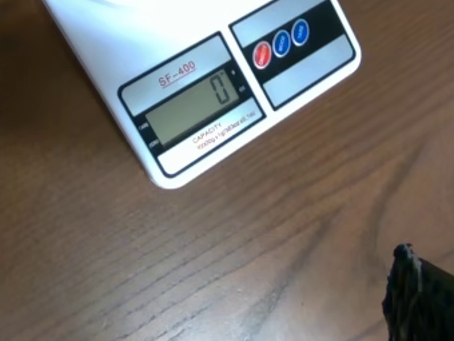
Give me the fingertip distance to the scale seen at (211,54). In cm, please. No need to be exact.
About 16 cm.
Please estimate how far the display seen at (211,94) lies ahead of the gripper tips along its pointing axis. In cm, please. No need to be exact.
15 cm forward.
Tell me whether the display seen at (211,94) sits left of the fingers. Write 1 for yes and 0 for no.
0
